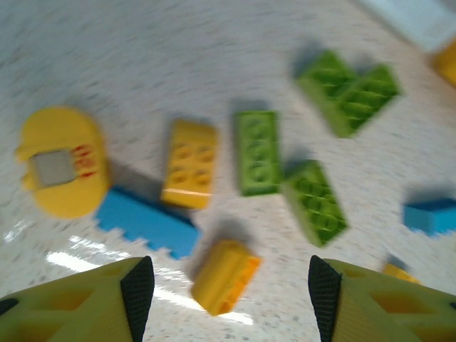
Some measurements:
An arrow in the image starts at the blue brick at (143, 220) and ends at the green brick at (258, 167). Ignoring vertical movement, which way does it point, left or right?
right

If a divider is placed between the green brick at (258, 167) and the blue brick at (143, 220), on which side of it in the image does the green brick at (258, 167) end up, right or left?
right

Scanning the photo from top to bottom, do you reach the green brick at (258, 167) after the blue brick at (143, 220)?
no

